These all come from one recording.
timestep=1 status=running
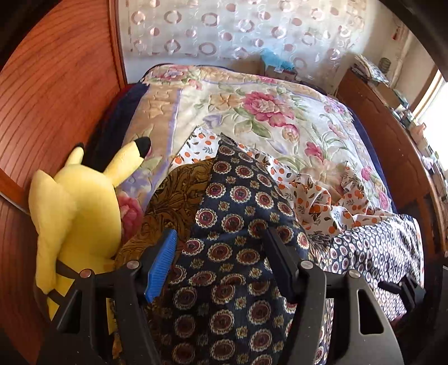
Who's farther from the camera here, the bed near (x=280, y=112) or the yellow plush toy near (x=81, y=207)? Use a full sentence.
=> Of the two, the bed near (x=280, y=112) and the yellow plush toy near (x=81, y=207), the farther is the bed.
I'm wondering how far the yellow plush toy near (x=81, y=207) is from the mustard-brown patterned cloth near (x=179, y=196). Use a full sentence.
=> The segment joining the mustard-brown patterned cloth near (x=179, y=196) and the yellow plush toy near (x=81, y=207) has a length of 20.9 cm.
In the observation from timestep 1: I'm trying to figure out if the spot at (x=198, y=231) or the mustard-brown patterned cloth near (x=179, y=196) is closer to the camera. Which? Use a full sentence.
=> When the spot at (x=198, y=231) and the mustard-brown patterned cloth near (x=179, y=196) are compared by distance to the camera, the closer is the spot at (x=198, y=231).
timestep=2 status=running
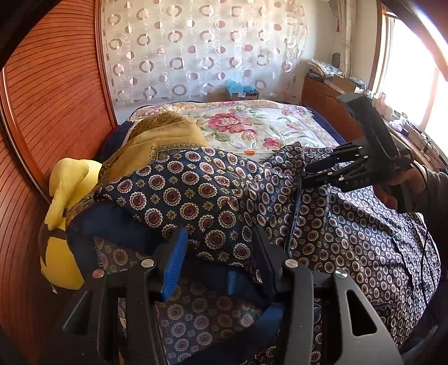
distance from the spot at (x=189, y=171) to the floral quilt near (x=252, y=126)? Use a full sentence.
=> The straight-line distance between the spot at (x=189, y=171) and the floral quilt near (x=252, y=126) is 86.5 cm.
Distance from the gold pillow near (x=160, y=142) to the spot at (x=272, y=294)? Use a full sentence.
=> In the real scene, the spot at (x=272, y=294) and the gold pillow near (x=160, y=142) are separated by 18.8 cm, point to point.
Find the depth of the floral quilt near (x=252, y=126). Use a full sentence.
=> The floral quilt near (x=252, y=126) lies at roughly 92.4 cm from the camera.
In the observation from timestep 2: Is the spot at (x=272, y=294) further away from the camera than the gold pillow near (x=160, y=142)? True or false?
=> False
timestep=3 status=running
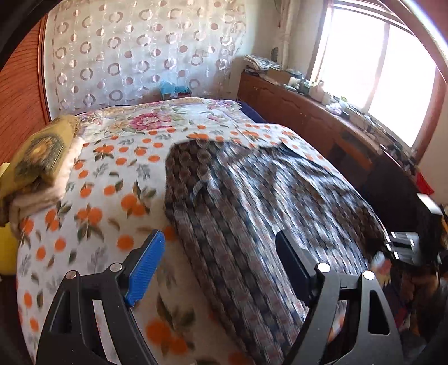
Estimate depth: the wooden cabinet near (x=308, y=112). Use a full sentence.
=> The wooden cabinet near (x=308, y=112) has a depth from the camera of 125.1 cm.
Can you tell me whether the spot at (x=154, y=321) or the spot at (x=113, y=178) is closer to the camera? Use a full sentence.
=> Of the spot at (x=113, y=178) and the spot at (x=154, y=321), the one nearer the lens is the spot at (x=154, y=321).
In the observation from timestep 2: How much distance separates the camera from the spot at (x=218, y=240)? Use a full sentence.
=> The spot at (x=218, y=240) is at a depth of 12.4 cm.
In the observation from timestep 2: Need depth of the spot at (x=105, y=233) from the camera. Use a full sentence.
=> The distance from the camera to the spot at (x=105, y=233) is 12.5 cm.
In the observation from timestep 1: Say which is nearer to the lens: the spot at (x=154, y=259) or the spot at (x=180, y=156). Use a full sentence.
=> Of the spot at (x=154, y=259) and the spot at (x=180, y=156), nearest the camera position is the spot at (x=154, y=259).
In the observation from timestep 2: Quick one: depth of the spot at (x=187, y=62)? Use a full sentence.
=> The estimated depth of the spot at (x=187, y=62) from the camera is 138.5 cm.
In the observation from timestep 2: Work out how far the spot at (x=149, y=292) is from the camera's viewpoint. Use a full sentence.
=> The image puts the spot at (x=149, y=292) at a depth of 6.0 cm.
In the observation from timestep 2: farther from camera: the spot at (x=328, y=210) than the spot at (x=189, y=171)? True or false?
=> True
